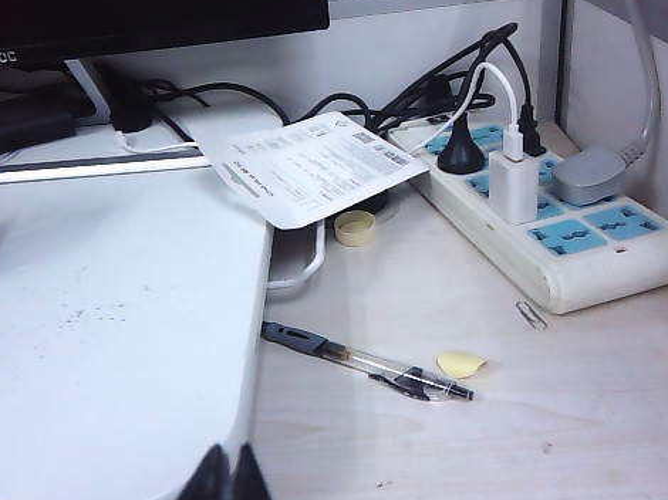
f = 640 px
Ignoring sideways offset, the pen is ahead of the fingertips along the approach axis by 19 centimeters.
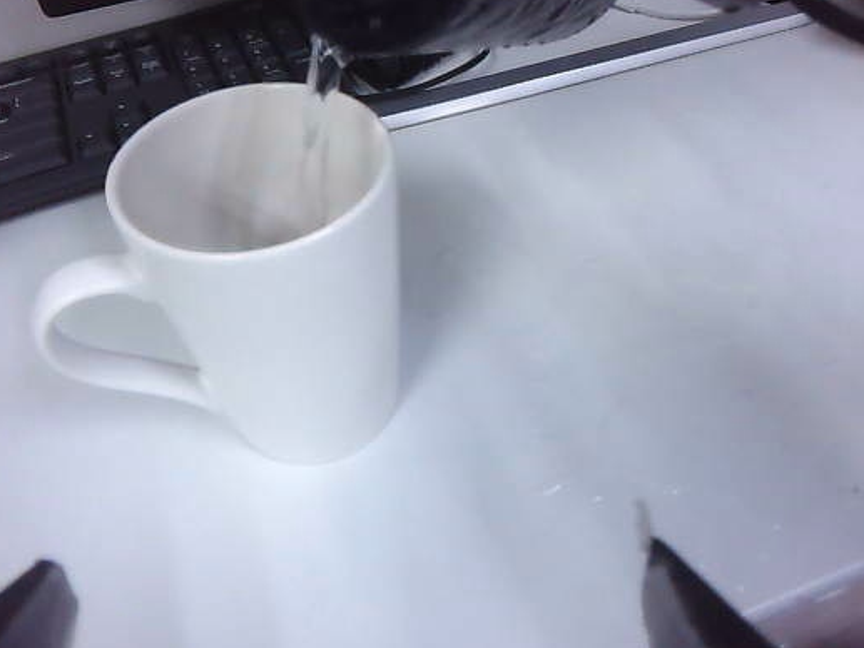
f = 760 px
Ignoring sideways offset, the white cup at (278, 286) is ahead of the fingertips along the approach axis by 12 centimeters.
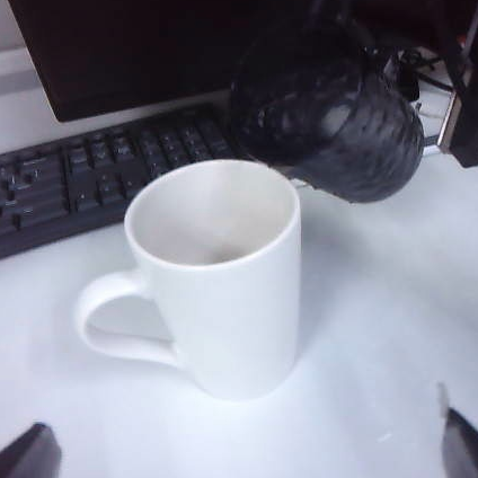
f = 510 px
Ignoring sideways offset, the white cup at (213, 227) is ahead of the fingertips along the approach axis by 18 centimeters.
